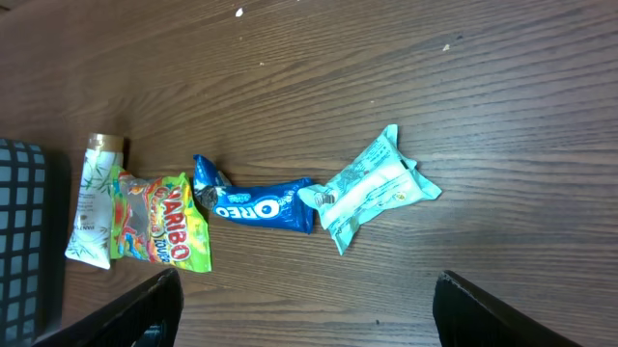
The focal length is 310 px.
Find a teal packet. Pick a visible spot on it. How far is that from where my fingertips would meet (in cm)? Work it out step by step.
Where the fingertips would meet: at (305, 286), depth ≈ 9.5 cm
Teal packet: at (380, 183), depth ≈ 28.5 cm
Ahead = object depth − fingertip depth = 28.5 − 9.5 = 19.0 cm
Right of the fingertips ≈ 6.8 cm
Down from the fingertips ≈ -2.4 cm
Total distance = √(ahead² + right² + down²) = √(19.0² + 6.8² + (-2.4)²) = 20.3 cm
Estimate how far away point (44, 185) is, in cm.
52.4
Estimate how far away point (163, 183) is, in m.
0.42
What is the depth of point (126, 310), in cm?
6.7
